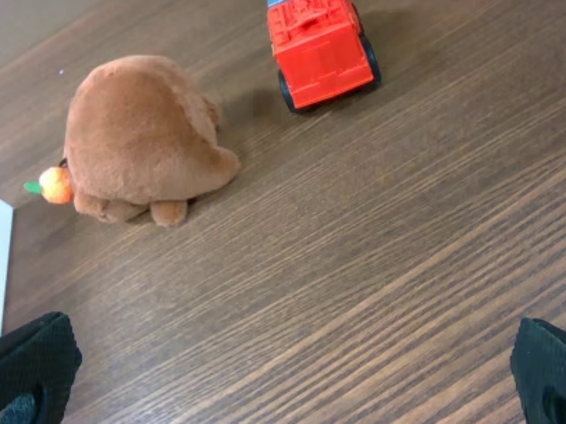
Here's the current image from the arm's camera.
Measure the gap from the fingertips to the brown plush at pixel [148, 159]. 0.183 m
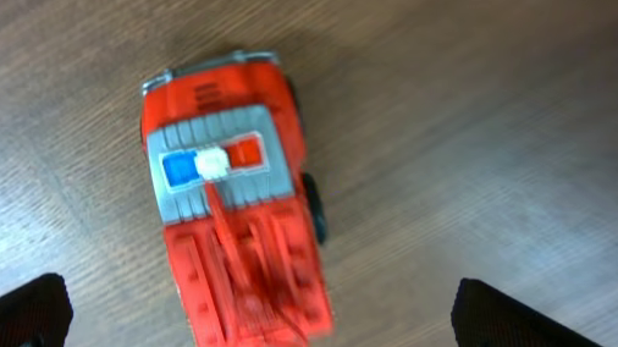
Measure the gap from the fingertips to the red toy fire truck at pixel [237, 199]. 0.032 m
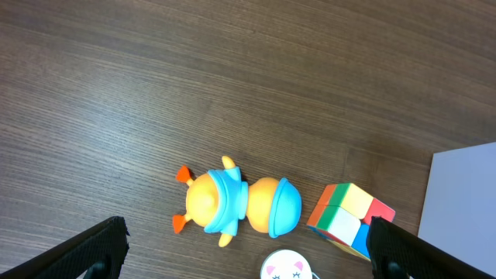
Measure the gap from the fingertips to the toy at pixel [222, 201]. 0.117 m
